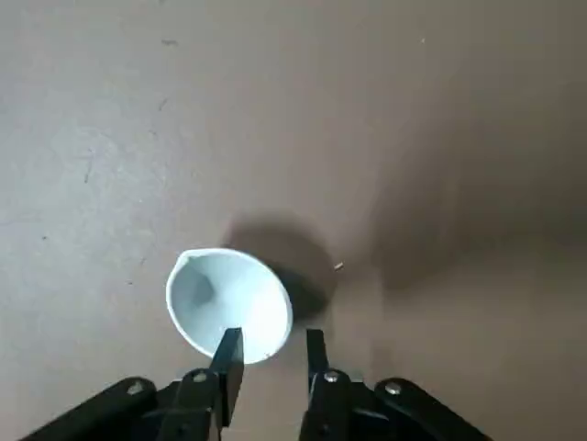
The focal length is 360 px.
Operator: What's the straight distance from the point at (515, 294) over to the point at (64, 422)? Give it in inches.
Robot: 7.1
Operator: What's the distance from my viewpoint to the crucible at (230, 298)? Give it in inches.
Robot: 7.7
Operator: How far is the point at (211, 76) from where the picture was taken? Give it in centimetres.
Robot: 16.1
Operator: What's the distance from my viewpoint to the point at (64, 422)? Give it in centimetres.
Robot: 8.8
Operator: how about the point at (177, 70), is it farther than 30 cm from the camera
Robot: no
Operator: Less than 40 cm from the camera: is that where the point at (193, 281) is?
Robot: yes
